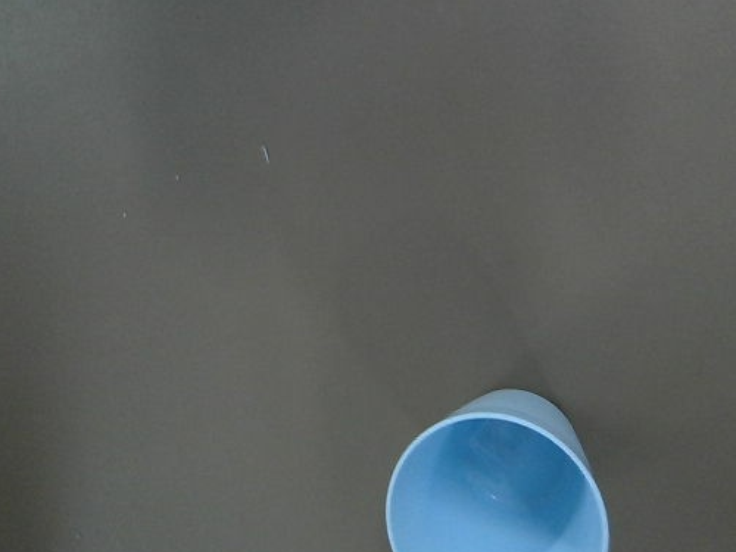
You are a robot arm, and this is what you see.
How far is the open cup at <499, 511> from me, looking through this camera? It's about 30.3 centimeters away.
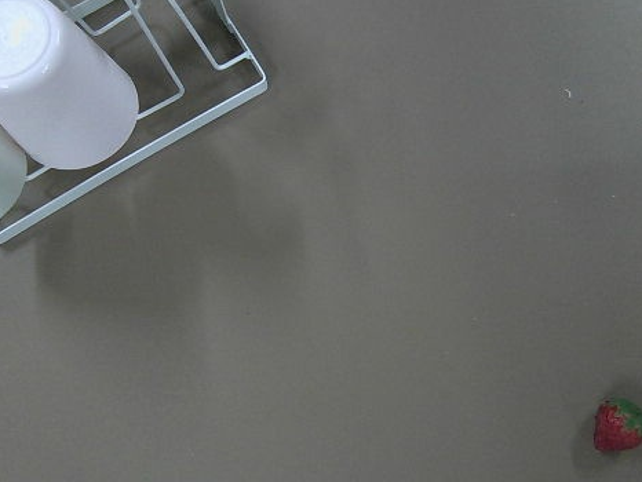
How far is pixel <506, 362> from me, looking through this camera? It's about 42.8 centimeters away.
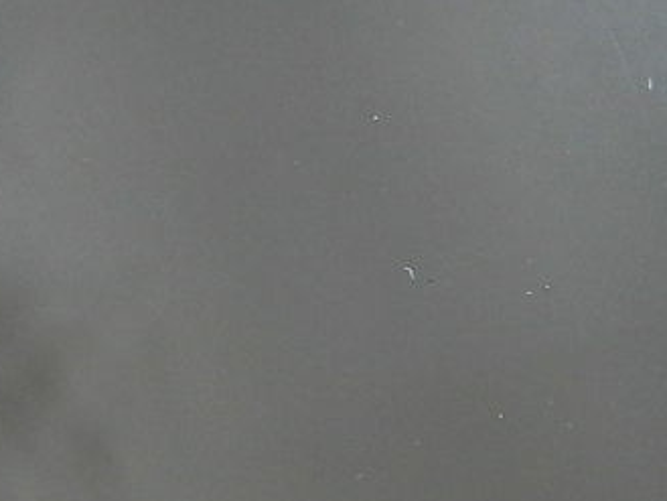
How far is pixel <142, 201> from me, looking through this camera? It's about 49.2 centimeters away.
